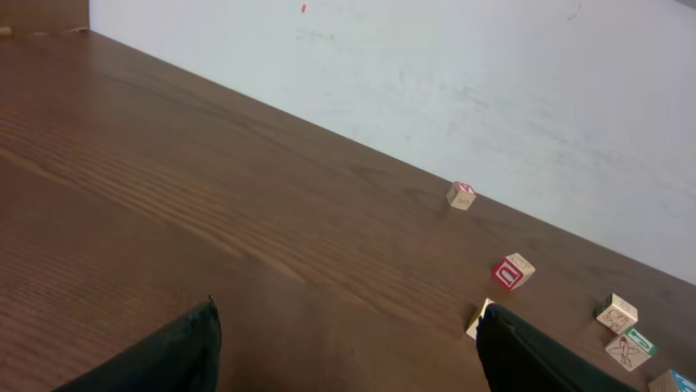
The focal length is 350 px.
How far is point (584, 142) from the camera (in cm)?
54.8
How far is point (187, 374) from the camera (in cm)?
7.9
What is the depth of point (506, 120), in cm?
55.4
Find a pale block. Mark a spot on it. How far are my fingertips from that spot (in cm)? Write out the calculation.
Where the fingertips would meet: at (347, 322), depth ≈ 9.5 cm
Pale block: at (617, 314), depth ≈ 41.3 cm
Ahead = object depth - fingertip depth = 41.3 - 9.5 = 31.8 cm
Right of the fingertips ≈ 31.6 cm
Down from the fingertips ≈ 10.5 cm
Total distance = sqrt(ahead^2 + right^2 + down^2) = sqrt(31.8^2 + 31.6^2 + 10.5^2) = 46.0 cm
